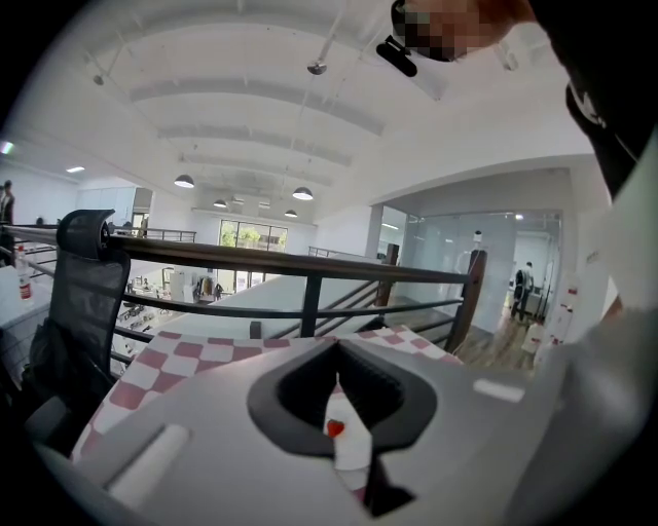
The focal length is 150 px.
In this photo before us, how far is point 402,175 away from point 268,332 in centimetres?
302.3

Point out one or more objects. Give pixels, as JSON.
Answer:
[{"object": "strawberry", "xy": [335, 427]}]

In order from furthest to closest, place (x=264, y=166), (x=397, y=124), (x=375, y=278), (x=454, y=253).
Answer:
(x=264, y=166) → (x=454, y=253) → (x=397, y=124) → (x=375, y=278)

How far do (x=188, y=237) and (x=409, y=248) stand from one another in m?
7.112

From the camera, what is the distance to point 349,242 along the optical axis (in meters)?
4.123

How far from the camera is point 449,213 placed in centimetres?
323.7

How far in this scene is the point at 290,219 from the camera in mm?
5247

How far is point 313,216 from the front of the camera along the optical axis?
5.474 meters

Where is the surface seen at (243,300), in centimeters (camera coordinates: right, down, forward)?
(-104.9, 44.2, 166.4)

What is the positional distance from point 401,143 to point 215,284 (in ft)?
20.789

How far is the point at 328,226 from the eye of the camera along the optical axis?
5.159 m

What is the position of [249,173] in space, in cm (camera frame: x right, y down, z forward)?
(-253.3, -276.9, 404.2)

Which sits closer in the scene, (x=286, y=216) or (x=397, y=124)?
(x=397, y=124)

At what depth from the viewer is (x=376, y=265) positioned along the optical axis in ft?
2.262

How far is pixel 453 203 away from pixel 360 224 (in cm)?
226.6

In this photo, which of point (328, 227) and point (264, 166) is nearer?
point (264, 166)

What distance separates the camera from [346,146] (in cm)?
313.8

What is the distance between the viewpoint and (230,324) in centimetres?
157.8
